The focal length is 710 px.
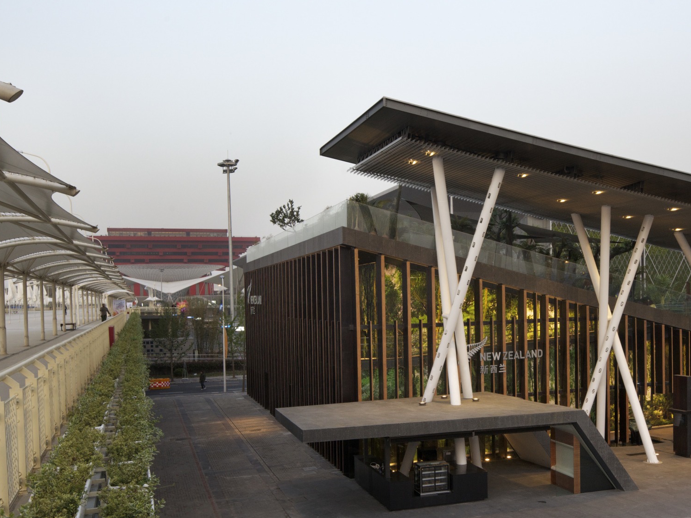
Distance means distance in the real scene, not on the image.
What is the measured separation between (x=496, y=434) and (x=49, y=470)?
1572cm

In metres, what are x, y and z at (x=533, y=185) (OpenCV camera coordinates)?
(5.22, -2.06, 19.28)

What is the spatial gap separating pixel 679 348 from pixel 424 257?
11.9 metres

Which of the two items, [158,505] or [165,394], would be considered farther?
[165,394]

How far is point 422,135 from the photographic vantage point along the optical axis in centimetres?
1667

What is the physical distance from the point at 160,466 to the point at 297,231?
29.4 feet

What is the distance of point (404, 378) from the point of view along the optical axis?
20.0m

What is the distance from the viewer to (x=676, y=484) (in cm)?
1740

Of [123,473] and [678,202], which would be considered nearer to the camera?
[123,473]

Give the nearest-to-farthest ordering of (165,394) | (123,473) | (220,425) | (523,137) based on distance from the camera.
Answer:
(123,473) → (523,137) → (220,425) → (165,394)

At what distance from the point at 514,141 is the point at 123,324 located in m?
37.5

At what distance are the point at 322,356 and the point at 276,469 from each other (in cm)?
355

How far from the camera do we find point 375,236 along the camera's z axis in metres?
19.8

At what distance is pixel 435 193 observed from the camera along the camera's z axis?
18.8 meters

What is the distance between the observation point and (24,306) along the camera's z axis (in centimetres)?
3265

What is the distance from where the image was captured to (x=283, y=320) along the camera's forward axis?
95.0ft

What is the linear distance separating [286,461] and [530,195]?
10.7 meters

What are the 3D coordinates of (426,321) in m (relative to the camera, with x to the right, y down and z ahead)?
(2.34, 1.80, 20.32)

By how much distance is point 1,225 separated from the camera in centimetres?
2330

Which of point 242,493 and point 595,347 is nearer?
point 242,493

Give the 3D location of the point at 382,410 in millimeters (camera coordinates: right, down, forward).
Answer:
(905, 3656, 17223)

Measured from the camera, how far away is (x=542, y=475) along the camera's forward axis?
1911cm

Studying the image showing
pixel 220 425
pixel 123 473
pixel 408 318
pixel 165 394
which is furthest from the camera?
pixel 165 394
